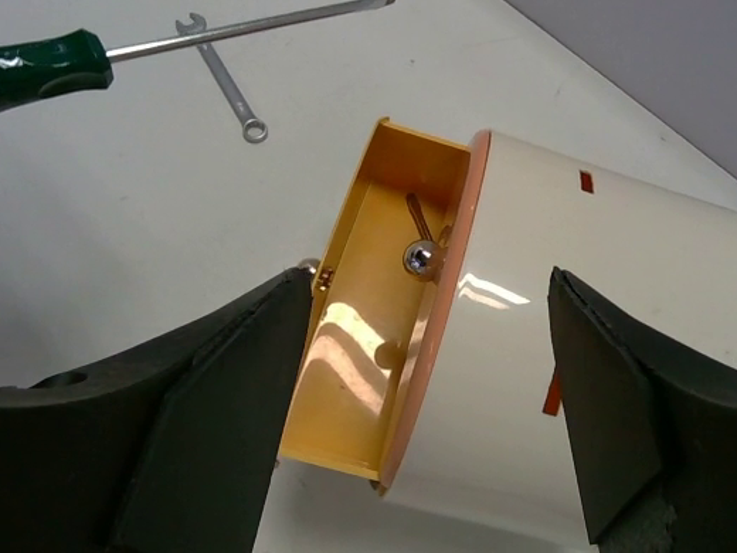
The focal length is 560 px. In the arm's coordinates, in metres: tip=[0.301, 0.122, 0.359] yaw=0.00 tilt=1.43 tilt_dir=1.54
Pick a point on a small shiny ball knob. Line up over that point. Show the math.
Small shiny ball knob: at (421, 255)
Going straight down, the gripper lands at: (370, 458)
Gap right in the image ≈ 0.012 m
Gap up in the image ≈ 0.074 m
Image right, in the arm's axes = (cos(yaw), sin(yaw)) = (cos(0.00), sin(0.00)) = (1.000, 0.000)
Image up, in the arm's axes = (-sin(yaw), cos(yaw)) = (0.000, 1.000)
Move = gap right * image right + gap up * image up = 0.012 * (1.000, 0.000) + 0.074 * (0.000, 1.000) = (0.012, 0.074) m
Target = tip + move = (0.301, 0.122) + (0.012, 0.074) = (0.313, 0.196) m
Length of the move = sqrt(0.012^2 + 0.074^2) = 0.075 m
Lined up before the move (within 0.02 m)? 0.075 >= 0.02, so no
